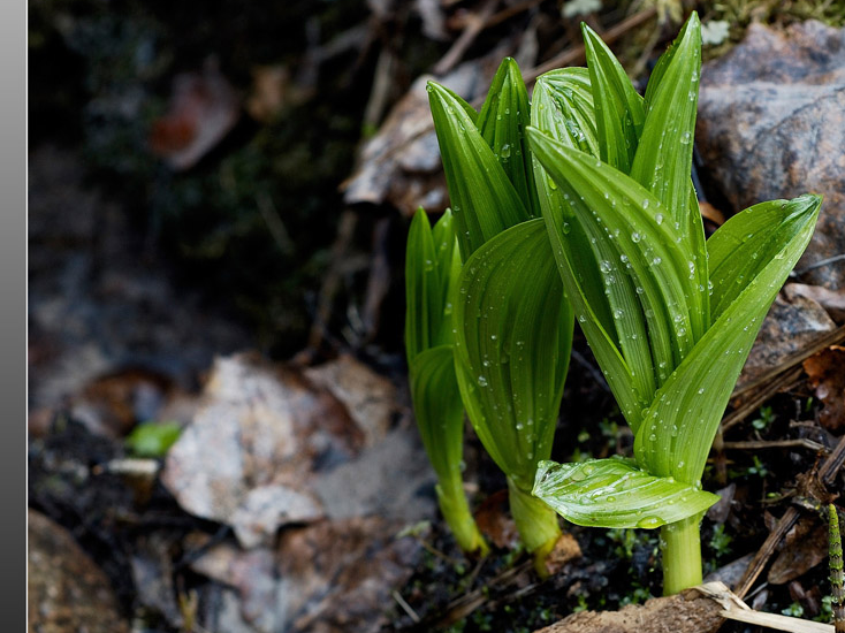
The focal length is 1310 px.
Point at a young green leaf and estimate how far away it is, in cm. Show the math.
Location: (436, 366)
Opposite edges: (423, 210), (462, 548)
Apparent size = sqrt((462 - 423)^2 + (548 - 210)^2) = 340 px
Actual size: about 11.8 cm
Distance from the camera = focal length * actual size / apparent size = 1310 * 11.8 / 340 = 45.5 cm
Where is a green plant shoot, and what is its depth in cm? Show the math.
Location: (651, 286)
Opposite edges: (586, 28), (674, 589)
Apparent size = sqrt((674 - 586)^2 + (589 - 28)^2) = 568 px
Actual size: about 16.5 cm
Distance from the camera = focal length * actual size / apparent size = 1310 * 16.5 / 568 = 38.1 cm
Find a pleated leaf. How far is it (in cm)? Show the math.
Location: (676, 146)
Opposite edges: (687, 20), (697, 335)
Apparent size = sqrt((697 - 687)^2 + (335 - 20)^2) = 315 px
Actual size: about 8.9 cm
Distance from the camera = focal length * actual size / apparent size = 1310 * 8.9 / 315 = 37.0 cm
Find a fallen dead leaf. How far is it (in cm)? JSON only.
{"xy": [823, 144], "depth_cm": 46.2}
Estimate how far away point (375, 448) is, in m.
0.577
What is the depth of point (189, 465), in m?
0.588
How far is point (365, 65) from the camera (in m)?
0.671
